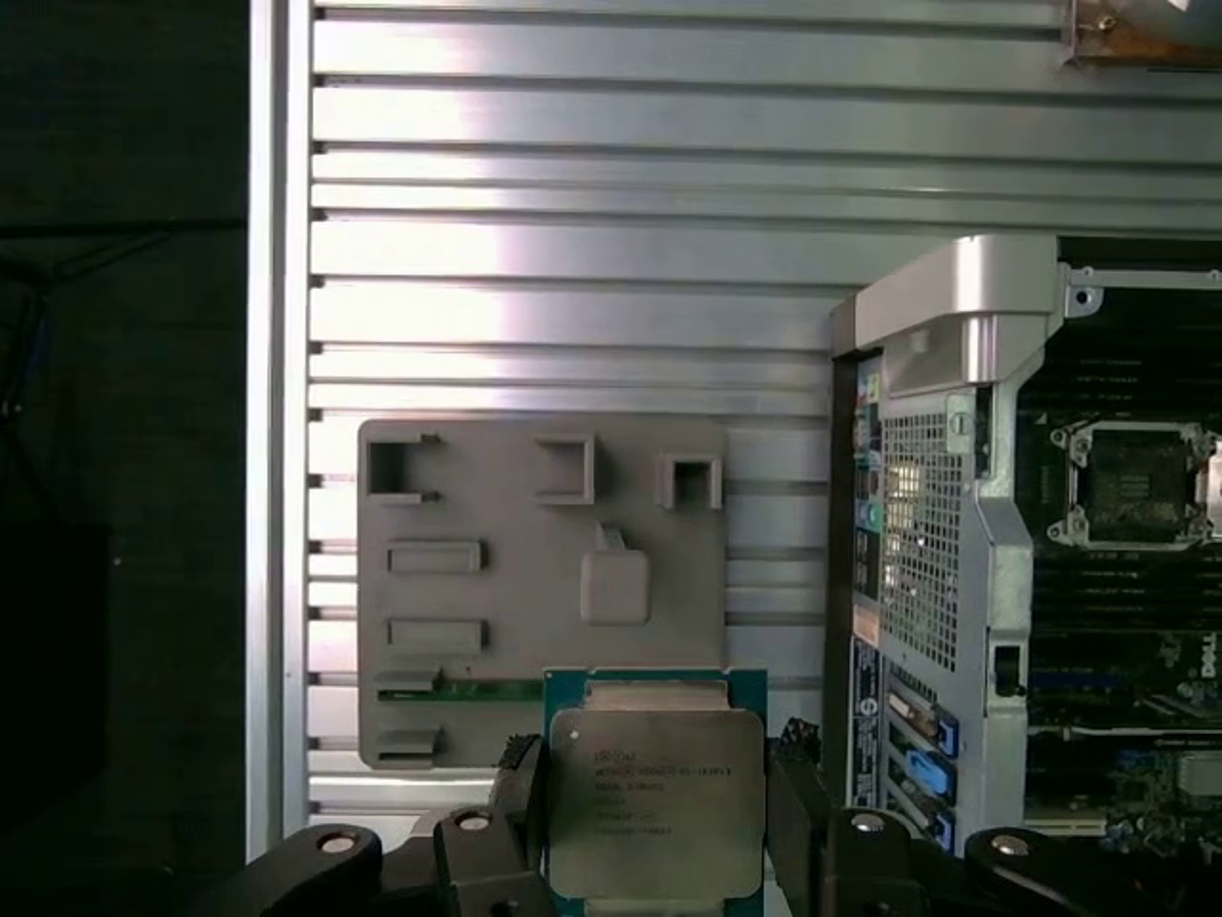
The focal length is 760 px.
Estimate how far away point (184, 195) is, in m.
1.269
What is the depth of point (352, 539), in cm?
45.6
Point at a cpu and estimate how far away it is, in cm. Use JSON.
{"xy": [638, 799], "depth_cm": 14.8}
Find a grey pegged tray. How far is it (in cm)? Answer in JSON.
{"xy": [545, 554], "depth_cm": 44.9}
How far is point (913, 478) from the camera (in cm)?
36.3
